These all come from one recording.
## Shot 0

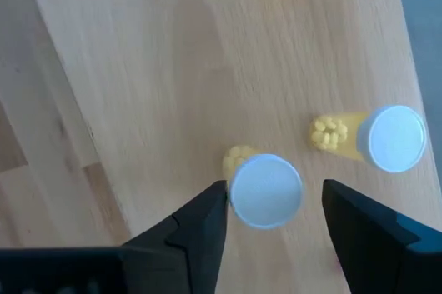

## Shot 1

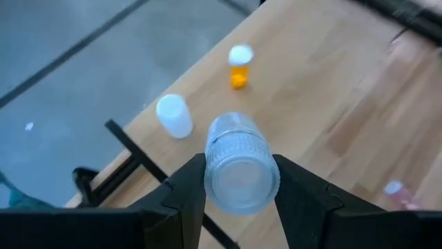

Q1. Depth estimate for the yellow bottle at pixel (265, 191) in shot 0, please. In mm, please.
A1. I'd say 94 millimeters.

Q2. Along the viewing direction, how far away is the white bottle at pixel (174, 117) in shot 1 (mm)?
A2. Around 233 millimeters.

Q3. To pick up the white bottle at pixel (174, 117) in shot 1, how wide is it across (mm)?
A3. Probably around 33 millimeters.

